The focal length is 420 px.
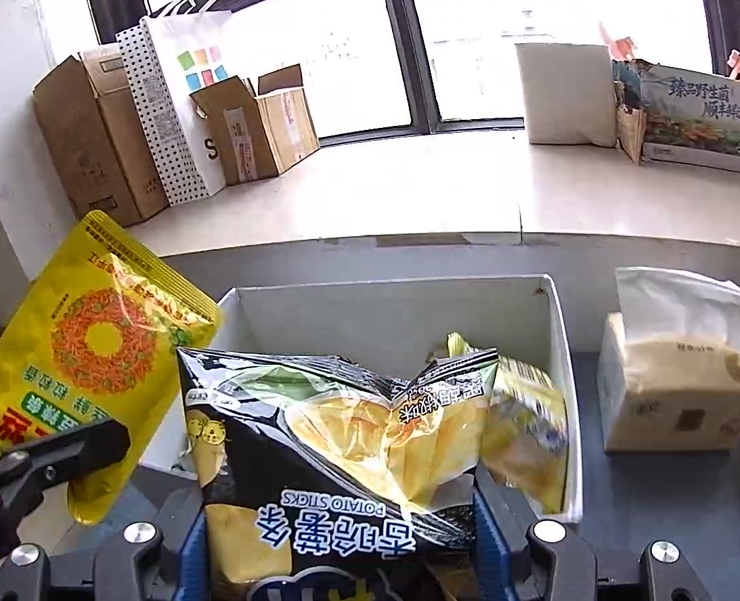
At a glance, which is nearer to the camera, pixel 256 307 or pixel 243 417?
pixel 243 417

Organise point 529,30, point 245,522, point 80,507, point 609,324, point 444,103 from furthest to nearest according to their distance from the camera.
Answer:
point 444,103, point 529,30, point 609,324, point 80,507, point 245,522

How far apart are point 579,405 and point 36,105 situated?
1.10 meters

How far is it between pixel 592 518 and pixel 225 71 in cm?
99.5

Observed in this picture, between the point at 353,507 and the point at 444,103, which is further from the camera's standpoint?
the point at 444,103

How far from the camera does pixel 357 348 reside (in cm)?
38.4

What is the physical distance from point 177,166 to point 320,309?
1.862ft

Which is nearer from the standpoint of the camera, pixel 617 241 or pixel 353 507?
pixel 353 507

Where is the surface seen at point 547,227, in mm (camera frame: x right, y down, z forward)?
(165, -71, 360)

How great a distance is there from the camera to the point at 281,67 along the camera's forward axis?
87.8cm

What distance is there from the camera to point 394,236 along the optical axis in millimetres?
404

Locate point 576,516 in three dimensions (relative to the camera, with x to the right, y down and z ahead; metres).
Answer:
(0.089, 0.088, 0.142)

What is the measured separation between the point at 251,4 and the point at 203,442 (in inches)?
41.00

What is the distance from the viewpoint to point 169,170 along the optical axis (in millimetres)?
736

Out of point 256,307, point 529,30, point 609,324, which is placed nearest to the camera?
point 609,324

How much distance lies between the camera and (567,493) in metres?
0.17

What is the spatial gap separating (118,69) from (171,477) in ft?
2.62

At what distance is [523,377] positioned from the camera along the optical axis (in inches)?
8.76

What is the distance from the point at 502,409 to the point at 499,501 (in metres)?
0.12

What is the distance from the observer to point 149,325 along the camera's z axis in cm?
15.6

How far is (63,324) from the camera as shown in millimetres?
139

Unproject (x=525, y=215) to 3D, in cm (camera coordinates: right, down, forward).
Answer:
(15.5, -8.6, 38.9)

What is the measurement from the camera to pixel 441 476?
3.70 inches
